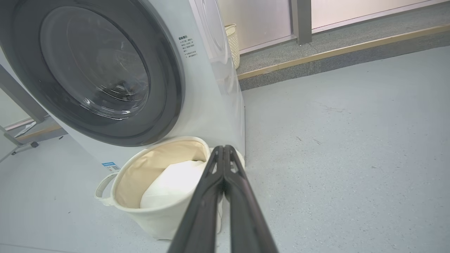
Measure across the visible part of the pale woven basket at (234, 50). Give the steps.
Real size ≈ 25.1 cm
Endpoints: (230, 25), (237, 67)
Size in the image = √((237 − 230)² + (67 − 25)²) = 43 px
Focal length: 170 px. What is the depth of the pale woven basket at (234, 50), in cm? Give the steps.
Distance = focal length × real size / size in the image = 170 × 25.1 / 43 = 99.2 cm
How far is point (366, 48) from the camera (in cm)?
93.9
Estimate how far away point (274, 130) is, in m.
0.797
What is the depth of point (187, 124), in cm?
55.4
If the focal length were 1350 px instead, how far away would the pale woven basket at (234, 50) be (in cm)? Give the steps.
Distance = focal length × real size / size in the image = 1350 × 25.1 / 43 = 788.0 cm
